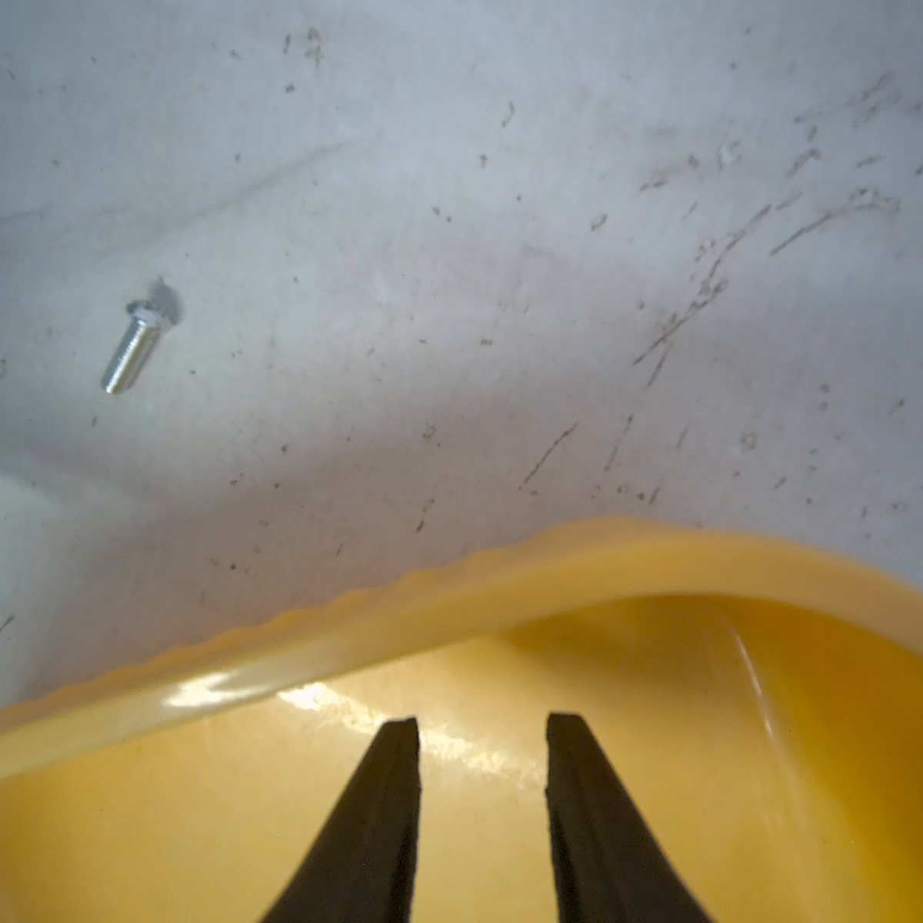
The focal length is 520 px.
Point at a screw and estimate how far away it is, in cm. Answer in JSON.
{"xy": [144, 328], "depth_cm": 12.3}
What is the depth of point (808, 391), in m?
0.115
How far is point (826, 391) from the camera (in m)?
0.115
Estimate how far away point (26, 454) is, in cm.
13.6
